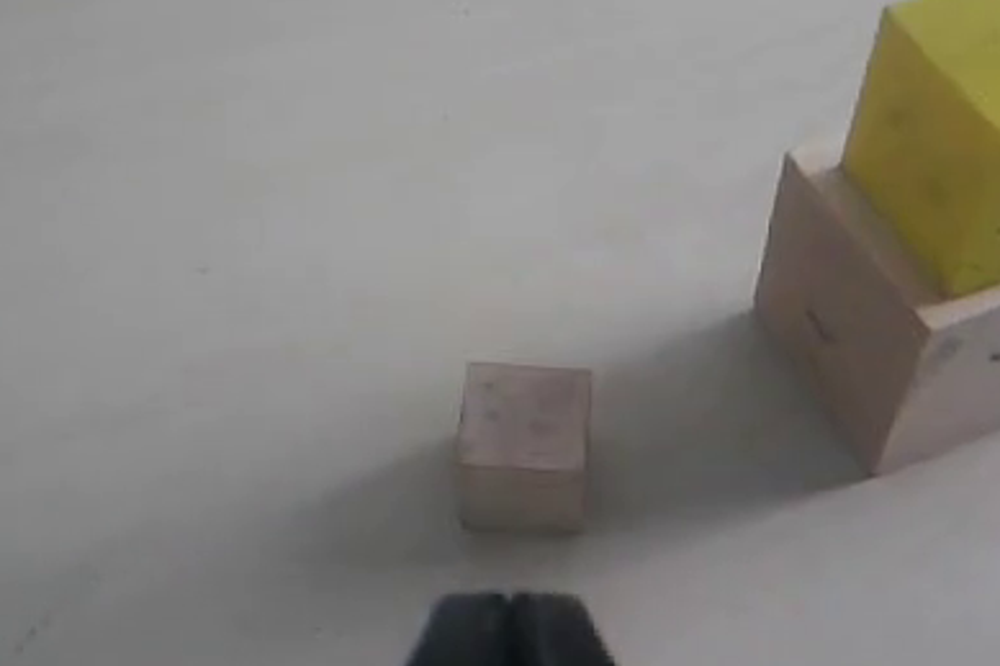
What does the smallest cube at (525,415) measure across? [cm] Reply in plain English.
My estimate is 4.0cm.

depth from camera for the smallest cube at (525,415)
[cm] Reply in plain English.
39.0cm, roughly.

